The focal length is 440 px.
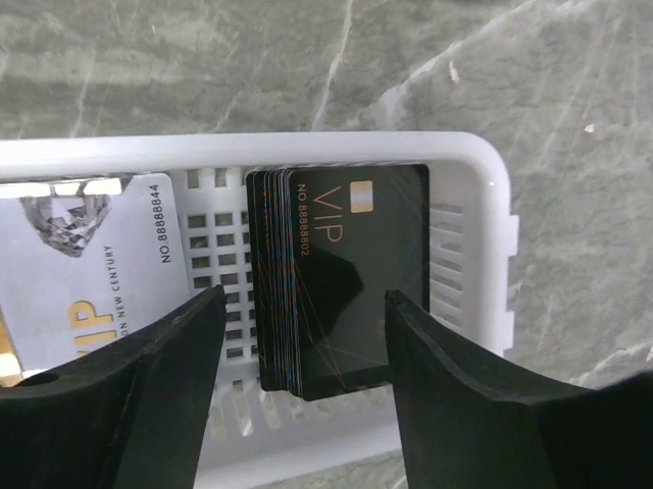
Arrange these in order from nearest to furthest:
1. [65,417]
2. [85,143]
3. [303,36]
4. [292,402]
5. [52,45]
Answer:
[65,417] < [85,143] < [52,45] < [303,36] < [292,402]

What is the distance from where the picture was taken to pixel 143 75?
147 mm

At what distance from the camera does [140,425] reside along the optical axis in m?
0.078

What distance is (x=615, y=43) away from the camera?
0.204 meters

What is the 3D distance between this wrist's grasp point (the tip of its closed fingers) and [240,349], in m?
0.041

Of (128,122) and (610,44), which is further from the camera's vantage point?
(610,44)

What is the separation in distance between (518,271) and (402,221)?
0.079 meters

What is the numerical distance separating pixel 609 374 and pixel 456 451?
0.722ft

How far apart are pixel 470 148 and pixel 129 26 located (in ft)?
0.397

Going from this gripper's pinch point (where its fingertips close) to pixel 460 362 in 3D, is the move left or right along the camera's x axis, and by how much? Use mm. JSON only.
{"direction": "right", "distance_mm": 34}

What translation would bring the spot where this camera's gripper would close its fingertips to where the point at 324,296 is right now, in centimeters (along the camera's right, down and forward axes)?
(0.8, 0.1, 1.0)

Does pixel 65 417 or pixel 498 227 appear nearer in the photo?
pixel 65 417

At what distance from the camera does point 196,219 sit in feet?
0.514

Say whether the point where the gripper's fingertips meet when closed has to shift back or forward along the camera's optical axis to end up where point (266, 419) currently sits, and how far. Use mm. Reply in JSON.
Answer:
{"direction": "forward", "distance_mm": 34}

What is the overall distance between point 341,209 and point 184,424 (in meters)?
0.085

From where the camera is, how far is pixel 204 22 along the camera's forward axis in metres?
0.150

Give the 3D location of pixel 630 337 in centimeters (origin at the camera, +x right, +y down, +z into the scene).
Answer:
(16.4, 5.0, 24.0)

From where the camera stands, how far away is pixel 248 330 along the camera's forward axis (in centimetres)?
17.0

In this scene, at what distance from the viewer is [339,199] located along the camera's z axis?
15.4 centimetres

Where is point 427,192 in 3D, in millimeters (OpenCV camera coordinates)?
(38, -20, 168)

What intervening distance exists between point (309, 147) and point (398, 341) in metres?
0.065

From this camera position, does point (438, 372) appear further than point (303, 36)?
No

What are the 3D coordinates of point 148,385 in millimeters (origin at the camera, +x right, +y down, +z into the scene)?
(-33, 26, 82)

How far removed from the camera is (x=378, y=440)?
202 millimetres

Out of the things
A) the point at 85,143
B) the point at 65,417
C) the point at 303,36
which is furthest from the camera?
the point at 303,36

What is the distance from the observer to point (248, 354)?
17.2 centimetres

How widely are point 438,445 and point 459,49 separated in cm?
15.7
